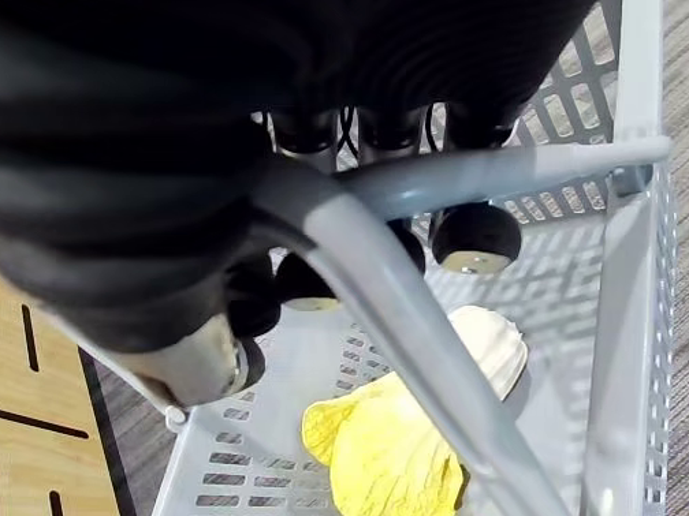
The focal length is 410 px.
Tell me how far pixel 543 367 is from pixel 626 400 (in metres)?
0.182

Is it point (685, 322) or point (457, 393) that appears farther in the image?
point (685, 322)

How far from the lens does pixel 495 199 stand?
10.9 centimetres

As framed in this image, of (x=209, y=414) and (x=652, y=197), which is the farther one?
(x=209, y=414)

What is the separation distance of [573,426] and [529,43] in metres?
0.288

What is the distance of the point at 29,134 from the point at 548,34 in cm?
7.1

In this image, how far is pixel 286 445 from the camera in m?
0.289

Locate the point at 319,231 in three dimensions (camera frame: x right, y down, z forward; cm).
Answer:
(-0.4, -0.4, 6.3)

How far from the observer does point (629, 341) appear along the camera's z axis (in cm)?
14.1

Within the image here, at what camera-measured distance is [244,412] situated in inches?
10.61

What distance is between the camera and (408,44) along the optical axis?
6.4 centimetres

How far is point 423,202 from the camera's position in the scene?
85 mm

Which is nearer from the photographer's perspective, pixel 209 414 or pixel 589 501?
pixel 589 501

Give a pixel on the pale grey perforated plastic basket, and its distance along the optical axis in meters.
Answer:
[645,294], 0.145 meters

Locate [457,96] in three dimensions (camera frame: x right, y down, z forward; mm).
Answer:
(20, -28, 78)

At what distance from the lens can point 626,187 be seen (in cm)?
16.2

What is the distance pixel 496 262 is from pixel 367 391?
20.8 centimetres

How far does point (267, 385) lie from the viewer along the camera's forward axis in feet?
0.928
